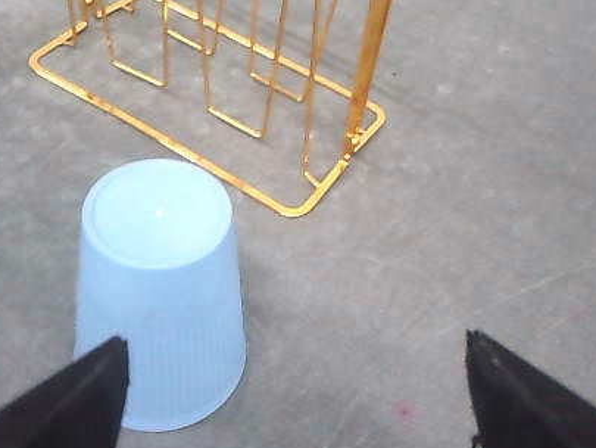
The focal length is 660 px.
How long would a straight line from the rack @ <234, 34> to point <309, 373> be, in cm? -> Estimated: 28.8 centimetres.
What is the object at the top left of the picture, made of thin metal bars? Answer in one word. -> Rack
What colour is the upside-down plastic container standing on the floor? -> Light blue
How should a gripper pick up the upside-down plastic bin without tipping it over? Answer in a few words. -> Grip gently around its sides
distance from camera to the rack @ <234, 34>, in cm? -> About 51.4 centimetres from the camera.
